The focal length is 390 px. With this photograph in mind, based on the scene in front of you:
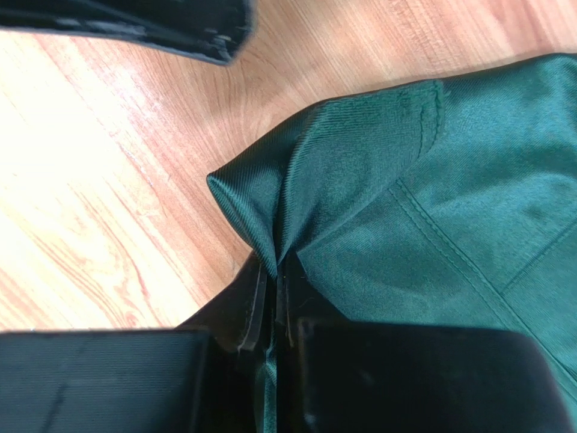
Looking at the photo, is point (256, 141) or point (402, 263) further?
point (402, 263)

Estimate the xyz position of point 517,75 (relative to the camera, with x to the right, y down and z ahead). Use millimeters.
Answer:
(86, -53, 148)

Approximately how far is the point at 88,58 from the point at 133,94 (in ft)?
0.063

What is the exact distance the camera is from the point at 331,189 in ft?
0.481

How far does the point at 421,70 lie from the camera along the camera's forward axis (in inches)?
5.82

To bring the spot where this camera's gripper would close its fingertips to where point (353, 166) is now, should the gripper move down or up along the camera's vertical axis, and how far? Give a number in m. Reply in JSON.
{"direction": "up", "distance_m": 0.035}

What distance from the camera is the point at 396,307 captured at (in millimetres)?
169

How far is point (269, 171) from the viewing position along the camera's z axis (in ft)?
0.429

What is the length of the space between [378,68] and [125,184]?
0.346ft

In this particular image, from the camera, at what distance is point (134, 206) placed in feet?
0.486

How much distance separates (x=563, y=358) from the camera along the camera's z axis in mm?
187

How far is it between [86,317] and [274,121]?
111 millimetres

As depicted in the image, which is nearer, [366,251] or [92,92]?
[92,92]

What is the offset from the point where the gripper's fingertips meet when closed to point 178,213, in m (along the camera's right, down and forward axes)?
(-0.036, -0.018, 0.001)

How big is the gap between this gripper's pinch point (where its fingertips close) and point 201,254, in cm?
2.9

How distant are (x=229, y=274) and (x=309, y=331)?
128mm

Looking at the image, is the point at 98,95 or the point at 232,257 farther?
the point at 232,257

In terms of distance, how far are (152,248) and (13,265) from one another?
0.056 m

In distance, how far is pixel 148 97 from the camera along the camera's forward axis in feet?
0.457

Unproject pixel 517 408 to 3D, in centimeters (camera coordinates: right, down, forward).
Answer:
(1.8, 1.5, 3.0)

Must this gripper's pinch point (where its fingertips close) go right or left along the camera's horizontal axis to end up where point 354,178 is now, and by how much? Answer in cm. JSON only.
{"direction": "right", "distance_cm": 3.3}

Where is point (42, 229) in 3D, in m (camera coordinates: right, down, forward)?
(-0.096, 0.005, 0.146)

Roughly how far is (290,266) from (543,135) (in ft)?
0.378

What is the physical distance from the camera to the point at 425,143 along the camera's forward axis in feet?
0.497

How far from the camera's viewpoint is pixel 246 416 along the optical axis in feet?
0.203
